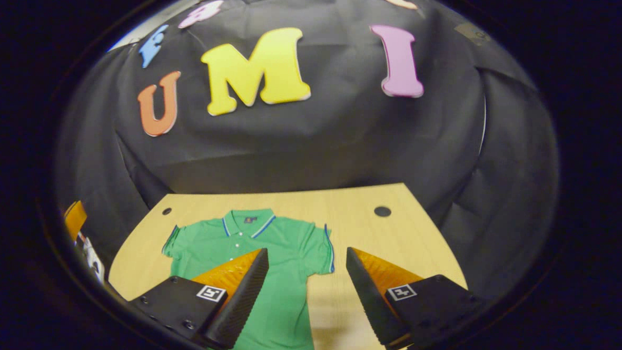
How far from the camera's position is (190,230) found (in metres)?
0.431

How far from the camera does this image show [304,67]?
0.392 m

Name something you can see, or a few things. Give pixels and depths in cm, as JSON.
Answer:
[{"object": "counter", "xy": [389, 236], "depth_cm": 38.3}, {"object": "green polo shirt", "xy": [280, 278], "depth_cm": 29.7}]

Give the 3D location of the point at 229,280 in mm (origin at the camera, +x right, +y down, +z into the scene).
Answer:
(-50, 74, 77)

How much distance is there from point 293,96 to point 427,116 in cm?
43.1

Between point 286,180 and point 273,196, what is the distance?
81mm

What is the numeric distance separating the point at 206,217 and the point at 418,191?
817mm

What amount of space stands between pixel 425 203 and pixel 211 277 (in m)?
0.787

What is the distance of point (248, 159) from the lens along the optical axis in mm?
545

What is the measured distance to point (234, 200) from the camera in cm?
59.0

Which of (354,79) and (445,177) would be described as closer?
(354,79)

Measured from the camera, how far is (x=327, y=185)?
0.607 m

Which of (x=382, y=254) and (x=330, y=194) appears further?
(x=330, y=194)

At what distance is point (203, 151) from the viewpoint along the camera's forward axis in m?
0.525

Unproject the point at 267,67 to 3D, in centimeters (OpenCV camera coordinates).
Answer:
(-12.3, -36.0, 39.2)

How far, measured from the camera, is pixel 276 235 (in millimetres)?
421

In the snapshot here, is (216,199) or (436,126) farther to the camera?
(216,199)

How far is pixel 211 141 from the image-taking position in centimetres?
50.8
